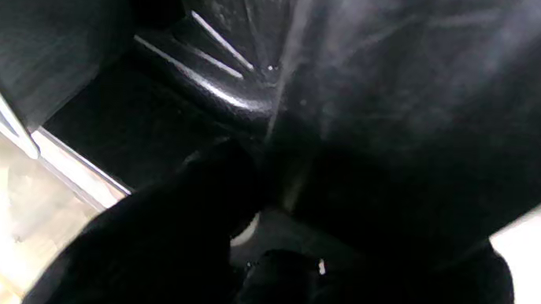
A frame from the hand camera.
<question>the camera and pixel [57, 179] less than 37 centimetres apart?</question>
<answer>no</answer>
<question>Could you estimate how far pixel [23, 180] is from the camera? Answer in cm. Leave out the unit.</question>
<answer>76.7</answer>
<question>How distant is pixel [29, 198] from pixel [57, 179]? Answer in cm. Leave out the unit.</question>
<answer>5.8</answer>
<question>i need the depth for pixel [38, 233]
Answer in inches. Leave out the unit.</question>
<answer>28.6</answer>
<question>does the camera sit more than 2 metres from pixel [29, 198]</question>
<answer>no</answer>
